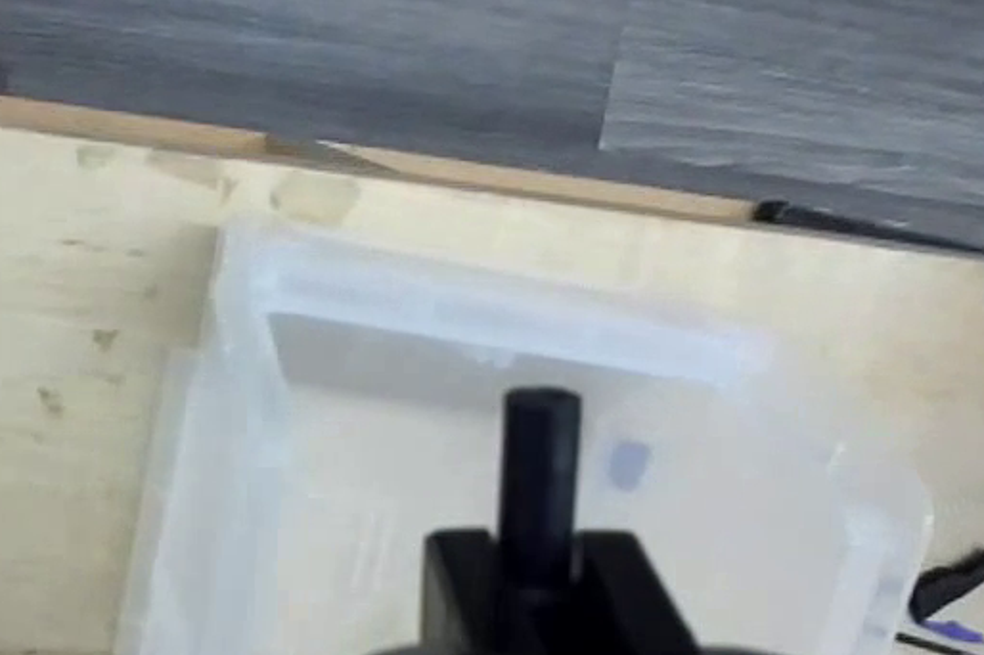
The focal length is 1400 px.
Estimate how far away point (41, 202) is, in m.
0.349
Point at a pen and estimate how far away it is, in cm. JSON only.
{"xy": [540, 454], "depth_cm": 17.2}
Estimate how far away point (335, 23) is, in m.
1.295
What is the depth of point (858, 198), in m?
1.464
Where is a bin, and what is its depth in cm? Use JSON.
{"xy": [376, 454], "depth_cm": 38.6}
